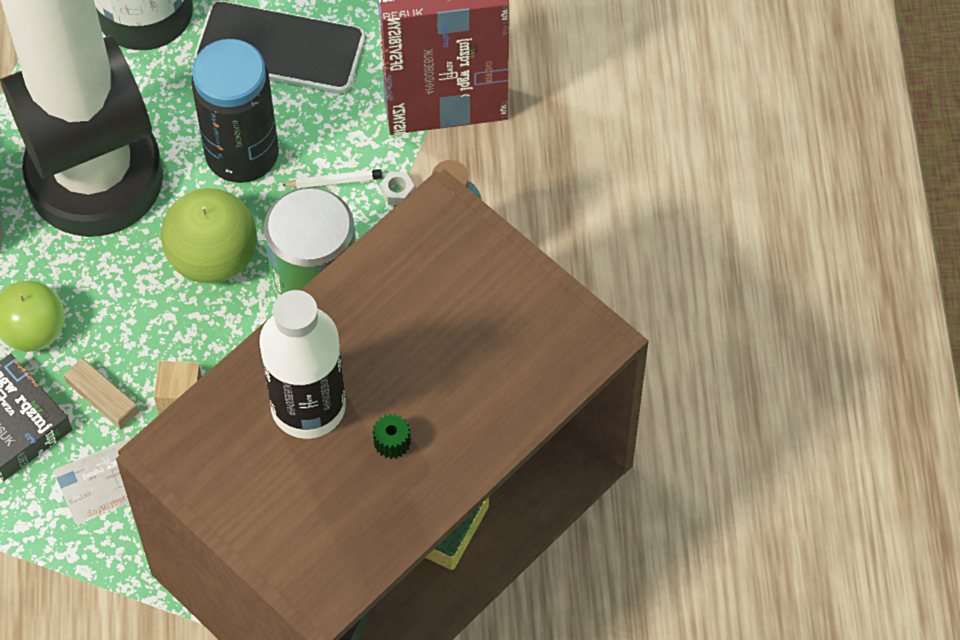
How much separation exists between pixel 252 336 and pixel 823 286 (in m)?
0.542

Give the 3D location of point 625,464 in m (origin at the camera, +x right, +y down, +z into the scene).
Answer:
(0.119, 0.118, 2.102)

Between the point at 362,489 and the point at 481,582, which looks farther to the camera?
the point at 481,582

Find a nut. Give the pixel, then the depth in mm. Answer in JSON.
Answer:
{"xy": [396, 180], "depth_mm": 2241}

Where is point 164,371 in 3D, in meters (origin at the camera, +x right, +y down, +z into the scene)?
(-0.261, 0.043, 2.127)

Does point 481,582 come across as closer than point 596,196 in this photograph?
Yes

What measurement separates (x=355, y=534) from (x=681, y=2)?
71.1cm

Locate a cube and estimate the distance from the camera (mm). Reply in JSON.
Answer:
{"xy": [174, 381], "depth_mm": 2123}

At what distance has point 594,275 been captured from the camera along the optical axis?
86.88 inches

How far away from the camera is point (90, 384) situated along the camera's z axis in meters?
2.139

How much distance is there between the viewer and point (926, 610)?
6.779 feet

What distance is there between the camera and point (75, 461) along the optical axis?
212.6 centimetres

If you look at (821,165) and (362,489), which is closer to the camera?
(362,489)

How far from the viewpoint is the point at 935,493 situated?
211.3cm

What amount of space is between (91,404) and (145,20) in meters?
0.358

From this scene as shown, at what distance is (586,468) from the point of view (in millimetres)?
2111

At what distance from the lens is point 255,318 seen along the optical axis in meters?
2.188

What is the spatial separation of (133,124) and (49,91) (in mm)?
88

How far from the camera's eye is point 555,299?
193.7 centimetres
